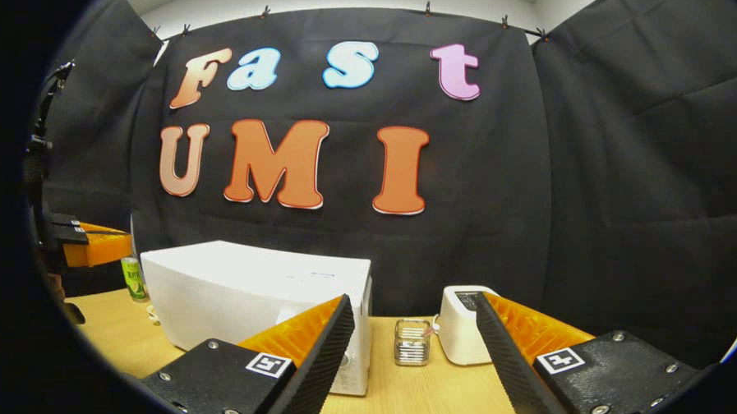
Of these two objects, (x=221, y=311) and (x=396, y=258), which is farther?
(x=396, y=258)

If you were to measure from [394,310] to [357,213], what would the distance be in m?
0.36

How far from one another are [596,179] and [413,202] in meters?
0.58

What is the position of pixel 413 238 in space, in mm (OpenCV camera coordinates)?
(130, 106, 752)

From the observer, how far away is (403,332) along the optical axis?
1.669 ft

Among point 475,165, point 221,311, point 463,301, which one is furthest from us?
point 475,165

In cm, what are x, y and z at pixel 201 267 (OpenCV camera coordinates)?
(-29.7, 12.6, 37.9)

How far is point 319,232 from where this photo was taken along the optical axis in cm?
76.0

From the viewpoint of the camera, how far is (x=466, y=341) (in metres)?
0.42

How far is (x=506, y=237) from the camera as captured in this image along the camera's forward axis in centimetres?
73.9

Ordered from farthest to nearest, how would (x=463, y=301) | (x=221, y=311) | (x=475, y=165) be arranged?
(x=475, y=165) → (x=463, y=301) → (x=221, y=311)

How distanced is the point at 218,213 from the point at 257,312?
576 mm

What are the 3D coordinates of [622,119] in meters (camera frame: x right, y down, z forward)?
(0.726, -0.271, 0.440)

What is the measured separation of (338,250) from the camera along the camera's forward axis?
0.76 metres

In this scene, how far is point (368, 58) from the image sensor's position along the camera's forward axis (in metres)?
0.75

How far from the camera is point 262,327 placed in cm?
32.8

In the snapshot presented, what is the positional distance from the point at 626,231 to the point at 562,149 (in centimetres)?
40.8

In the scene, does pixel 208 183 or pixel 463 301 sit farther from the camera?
pixel 208 183

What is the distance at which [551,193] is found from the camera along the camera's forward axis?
0.73 m

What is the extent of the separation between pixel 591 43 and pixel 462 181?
0.80 metres

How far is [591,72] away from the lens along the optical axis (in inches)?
20.64

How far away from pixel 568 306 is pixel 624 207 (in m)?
0.40
